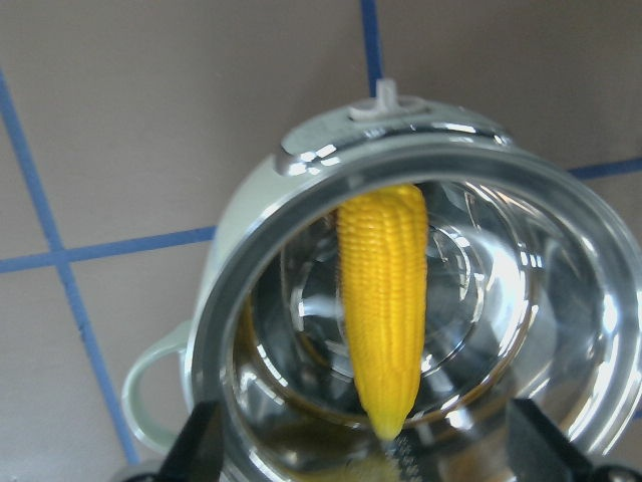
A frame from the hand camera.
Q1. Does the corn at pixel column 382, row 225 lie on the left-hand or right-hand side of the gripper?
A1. right

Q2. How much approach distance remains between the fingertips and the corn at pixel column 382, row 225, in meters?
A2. 0.085 meters

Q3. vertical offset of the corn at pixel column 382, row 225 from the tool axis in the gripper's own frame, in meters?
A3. 0.058 meters up

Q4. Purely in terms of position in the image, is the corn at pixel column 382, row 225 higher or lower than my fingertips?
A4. higher

